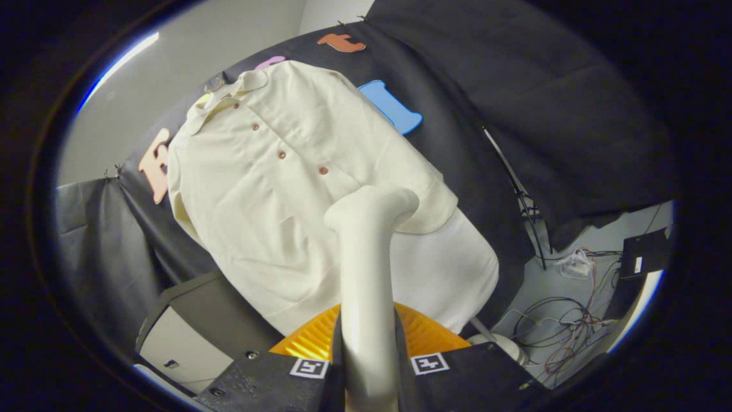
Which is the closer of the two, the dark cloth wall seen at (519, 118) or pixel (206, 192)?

Pixel (206, 192) is closest.

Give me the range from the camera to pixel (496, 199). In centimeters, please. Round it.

The camera is 79 cm from pixel (496, 199).

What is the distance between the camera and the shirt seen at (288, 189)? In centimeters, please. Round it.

31 cm from the camera.

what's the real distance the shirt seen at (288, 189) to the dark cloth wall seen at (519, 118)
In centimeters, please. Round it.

It comes to 87 cm.

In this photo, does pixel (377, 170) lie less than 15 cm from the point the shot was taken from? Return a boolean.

false

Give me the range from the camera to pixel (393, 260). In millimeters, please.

The depth is 298 mm.

